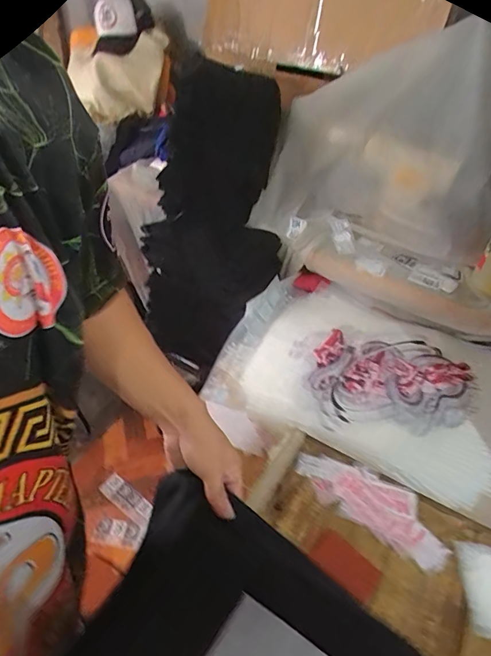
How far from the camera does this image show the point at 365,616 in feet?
1.33

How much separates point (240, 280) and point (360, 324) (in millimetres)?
316

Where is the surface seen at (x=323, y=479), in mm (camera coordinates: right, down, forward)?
(116, 226, 634)

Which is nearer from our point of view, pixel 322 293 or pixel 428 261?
pixel 428 261

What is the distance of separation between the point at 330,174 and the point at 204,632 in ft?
3.38

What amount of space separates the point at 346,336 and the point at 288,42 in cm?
79.8

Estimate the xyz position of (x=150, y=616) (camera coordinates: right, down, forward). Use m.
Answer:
(-0.091, 0.276, 0.409)

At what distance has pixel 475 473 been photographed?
0.74m

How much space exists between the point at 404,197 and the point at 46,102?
3.125 ft

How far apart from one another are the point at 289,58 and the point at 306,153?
0.834 feet

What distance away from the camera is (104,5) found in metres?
1.40

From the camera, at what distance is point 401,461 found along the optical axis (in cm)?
73.8

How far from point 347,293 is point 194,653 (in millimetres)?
870

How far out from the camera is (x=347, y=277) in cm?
102.5

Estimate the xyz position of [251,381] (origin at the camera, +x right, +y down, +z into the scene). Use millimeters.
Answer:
(12, 110, 880)

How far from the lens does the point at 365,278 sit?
39.84 inches

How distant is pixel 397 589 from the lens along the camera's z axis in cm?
52.8

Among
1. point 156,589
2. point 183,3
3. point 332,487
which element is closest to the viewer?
point 156,589

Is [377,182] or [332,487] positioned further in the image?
[377,182]

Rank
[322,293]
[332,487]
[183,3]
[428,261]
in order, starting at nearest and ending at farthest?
[332,487] < [428,261] < [322,293] < [183,3]

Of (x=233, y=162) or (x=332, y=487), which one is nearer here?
(x=332, y=487)

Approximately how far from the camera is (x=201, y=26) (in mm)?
1343

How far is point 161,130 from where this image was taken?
4.279 feet
